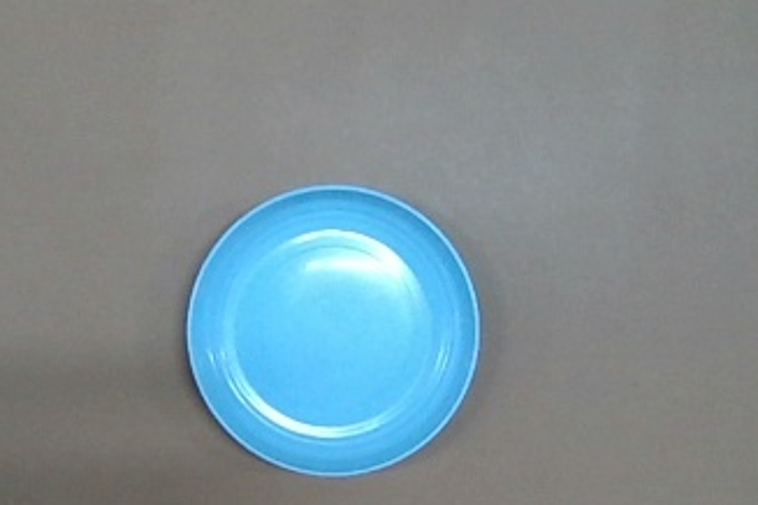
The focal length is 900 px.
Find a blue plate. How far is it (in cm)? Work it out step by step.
Location: (334, 313)
Edges: (188, 331), (478, 331)
Size in pixels = 478 - 188 = 290 px
Physical size ≈ 19.6 cm
Distance from the camera = focal length × physical size / size in pixels = 900 × 19.6 / 290 = 60.8 cm
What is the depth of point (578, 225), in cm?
62.6
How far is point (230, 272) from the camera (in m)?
0.612
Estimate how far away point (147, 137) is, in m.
0.617
